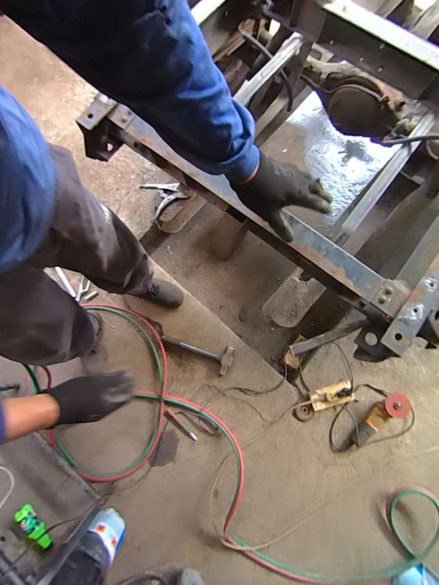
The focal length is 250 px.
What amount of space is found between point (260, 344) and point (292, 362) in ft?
0.590

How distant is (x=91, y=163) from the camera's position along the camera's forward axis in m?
1.394

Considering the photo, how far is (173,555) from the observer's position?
3.303ft

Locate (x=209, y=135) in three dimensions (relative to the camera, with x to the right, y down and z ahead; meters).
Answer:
(-0.013, -0.211, 0.346)

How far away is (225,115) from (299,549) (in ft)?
4.872

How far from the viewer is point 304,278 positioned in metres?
0.693

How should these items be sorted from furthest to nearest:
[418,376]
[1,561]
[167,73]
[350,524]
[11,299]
[418,376], [350,524], [1,561], [11,299], [167,73]

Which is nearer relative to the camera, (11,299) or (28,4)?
(28,4)

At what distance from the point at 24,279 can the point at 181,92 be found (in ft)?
1.508

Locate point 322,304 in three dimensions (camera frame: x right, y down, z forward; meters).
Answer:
(0.543, 0.066, 1.321)

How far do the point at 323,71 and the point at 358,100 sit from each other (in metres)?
0.187

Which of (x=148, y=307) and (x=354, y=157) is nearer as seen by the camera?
(x=148, y=307)

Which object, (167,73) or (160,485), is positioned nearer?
(167,73)

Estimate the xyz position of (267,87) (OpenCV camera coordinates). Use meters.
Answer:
(0.208, -0.880, 1.116)

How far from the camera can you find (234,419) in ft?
3.727

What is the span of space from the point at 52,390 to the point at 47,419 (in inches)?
1.80

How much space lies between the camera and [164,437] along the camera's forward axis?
113.5 centimetres

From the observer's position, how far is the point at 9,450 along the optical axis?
113.2cm

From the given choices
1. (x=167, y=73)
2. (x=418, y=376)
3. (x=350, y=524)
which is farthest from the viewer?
(x=418, y=376)

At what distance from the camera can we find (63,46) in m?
0.251

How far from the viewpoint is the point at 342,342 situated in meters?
1.173

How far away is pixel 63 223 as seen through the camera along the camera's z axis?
50.9 cm

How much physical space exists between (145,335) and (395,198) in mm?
1241
